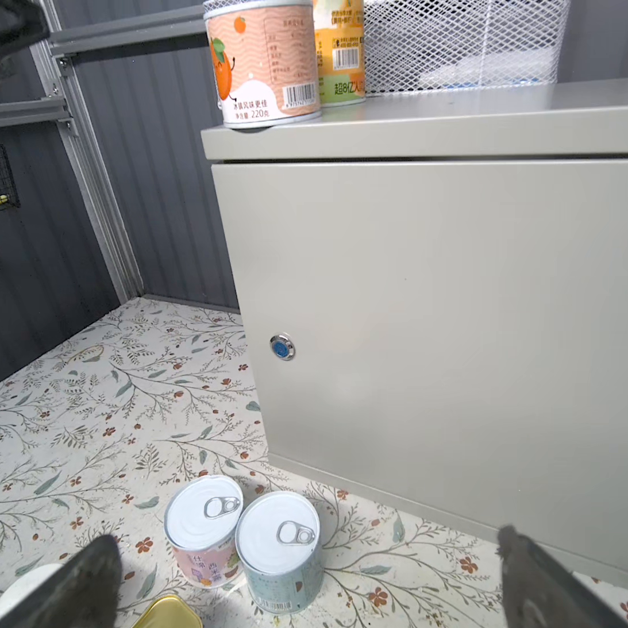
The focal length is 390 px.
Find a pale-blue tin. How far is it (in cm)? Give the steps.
Pixel: (280, 551)
Endpoints: (238, 554), (321, 551)
Size in pixels = √((321 − 238)² + (554 − 551)²) = 83 px
Physical size ≈ 7.0 cm
Depth = focal length × physical size / size in pixels = 390 × 7.0 / 83 = 32.9 cm
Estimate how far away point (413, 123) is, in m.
0.23
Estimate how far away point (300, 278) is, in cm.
32.0
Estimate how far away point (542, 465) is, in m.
0.31
